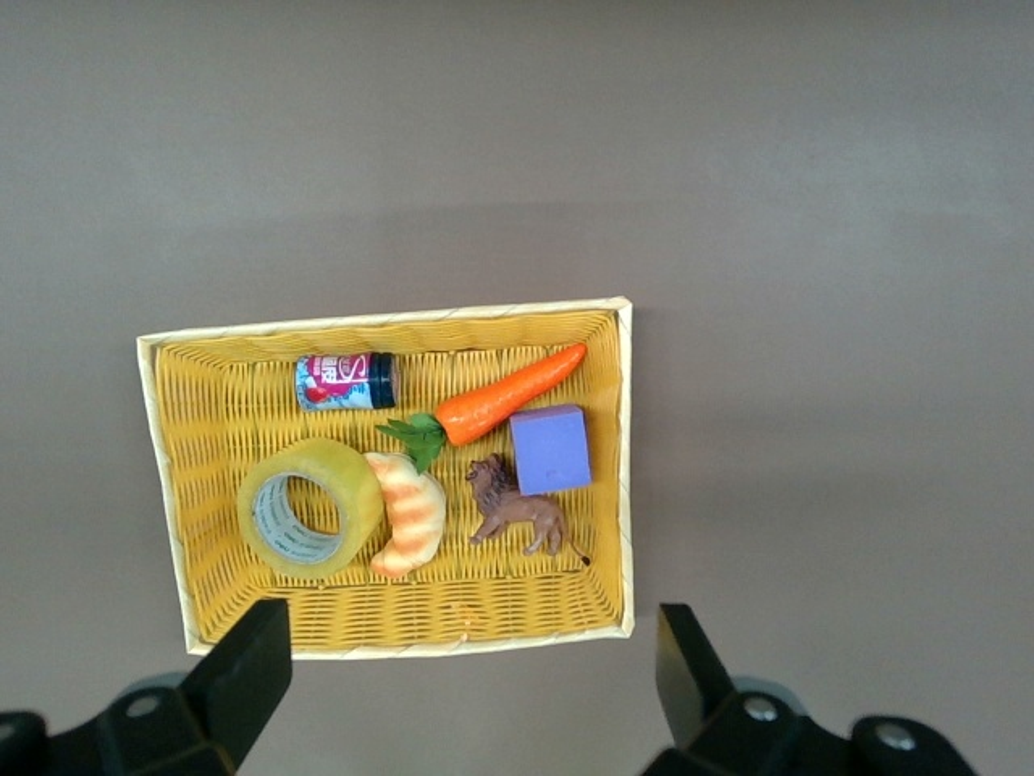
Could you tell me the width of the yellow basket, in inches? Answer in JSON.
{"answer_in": 14.9}
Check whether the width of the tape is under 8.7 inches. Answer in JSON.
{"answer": true}
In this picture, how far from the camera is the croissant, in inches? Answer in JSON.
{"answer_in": 21.3}
